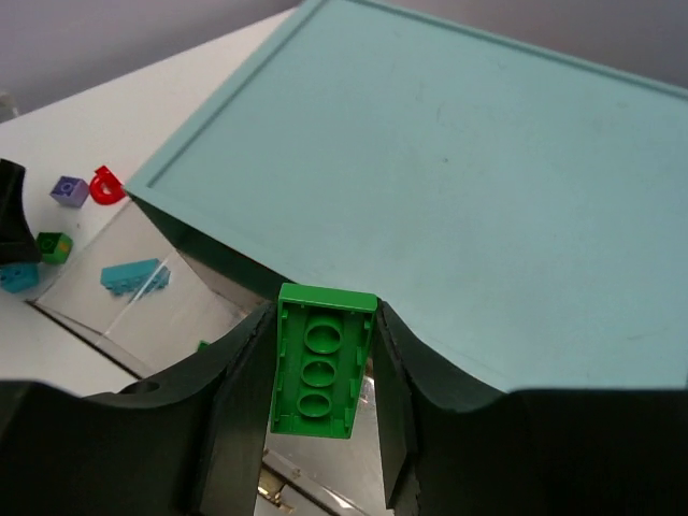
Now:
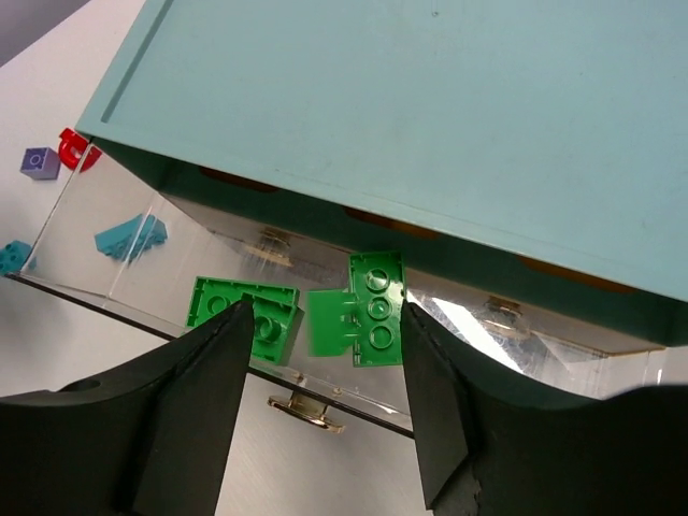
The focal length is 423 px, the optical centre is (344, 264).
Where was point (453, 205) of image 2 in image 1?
[431, 326]
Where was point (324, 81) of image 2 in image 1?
[343, 194]
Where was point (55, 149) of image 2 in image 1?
[87, 182]
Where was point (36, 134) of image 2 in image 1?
[74, 165]
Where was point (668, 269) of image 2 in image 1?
hidden
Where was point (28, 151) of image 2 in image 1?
[62, 178]
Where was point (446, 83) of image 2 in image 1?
[444, 219]
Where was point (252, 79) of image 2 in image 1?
[283, 179]
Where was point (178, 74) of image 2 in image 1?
[222, 161]
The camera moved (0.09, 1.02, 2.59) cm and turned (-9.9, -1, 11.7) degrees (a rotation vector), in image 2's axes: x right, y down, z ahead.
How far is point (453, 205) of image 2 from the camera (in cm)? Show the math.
Same point in image 1: (431, 326)
Lens distortion: small
Without the rotation = (431, 326) rotated by (9.9, 1, -11.7) degrees = (441, 233)
Parallax in y = 233 - 205 = 28 px
Pixels from centre = 233 - 264 = -31 px
Depth = (focal length * move down - pixels from centre * move ahead) / parallax = (423 * 1.02 - (-31) * 2.59) / 28 = (431.46 - (-80.29)) / 28 = 511.75 / 28 = 18.3 cm
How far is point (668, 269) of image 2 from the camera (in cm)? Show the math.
Same point in image 1: hidden, so can't triangulate
Estimated depth: about 15.8 cm
